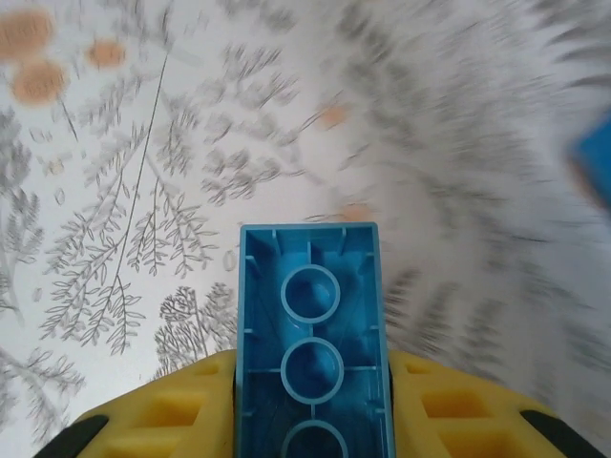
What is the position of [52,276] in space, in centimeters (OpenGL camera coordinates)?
(-11.3, -2.1, -16.4)

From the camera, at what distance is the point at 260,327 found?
8.5 centimetres

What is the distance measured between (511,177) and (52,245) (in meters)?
0.22

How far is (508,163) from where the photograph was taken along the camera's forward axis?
186 millimetres

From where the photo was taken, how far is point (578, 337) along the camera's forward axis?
156 millimetres

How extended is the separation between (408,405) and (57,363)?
148 millimetres

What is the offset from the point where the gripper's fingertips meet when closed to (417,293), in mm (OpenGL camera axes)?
(46, 7, -69)

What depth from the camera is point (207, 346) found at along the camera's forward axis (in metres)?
0.15

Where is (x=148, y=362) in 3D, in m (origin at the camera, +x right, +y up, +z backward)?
(-0.065, -0.055, -0.151)

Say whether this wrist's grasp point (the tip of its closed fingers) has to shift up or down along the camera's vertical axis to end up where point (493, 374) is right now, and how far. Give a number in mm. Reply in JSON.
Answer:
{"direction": "down", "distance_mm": 24}

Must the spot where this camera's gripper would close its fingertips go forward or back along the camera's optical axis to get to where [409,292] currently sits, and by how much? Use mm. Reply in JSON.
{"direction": "forward", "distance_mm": 69}

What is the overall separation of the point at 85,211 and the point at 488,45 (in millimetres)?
236

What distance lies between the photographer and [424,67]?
0.21m

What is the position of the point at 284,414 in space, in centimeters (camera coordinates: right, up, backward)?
(-0.5, -3.9, -7.8)

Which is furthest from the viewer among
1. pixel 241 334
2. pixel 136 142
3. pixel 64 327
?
pixel 136 142

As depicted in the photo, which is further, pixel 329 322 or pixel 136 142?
pixel 136 142

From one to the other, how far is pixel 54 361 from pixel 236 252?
85 millimetres

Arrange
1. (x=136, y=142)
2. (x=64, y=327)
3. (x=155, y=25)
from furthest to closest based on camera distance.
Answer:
1. (x=155, y=25)
2. (x=136, y=142)
3. (x=64, y=327)

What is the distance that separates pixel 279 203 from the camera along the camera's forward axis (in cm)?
17.7

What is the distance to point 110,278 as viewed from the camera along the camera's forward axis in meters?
0.16

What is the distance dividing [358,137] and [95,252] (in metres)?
0.14

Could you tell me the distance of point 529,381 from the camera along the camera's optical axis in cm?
15.0

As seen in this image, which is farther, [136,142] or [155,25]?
[155,25]

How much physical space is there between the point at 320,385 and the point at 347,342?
11 mm

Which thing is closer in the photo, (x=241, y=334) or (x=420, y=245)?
(x=241, y=334)

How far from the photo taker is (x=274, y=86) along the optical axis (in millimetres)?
202

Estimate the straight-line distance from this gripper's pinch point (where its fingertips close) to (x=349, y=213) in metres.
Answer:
0.10
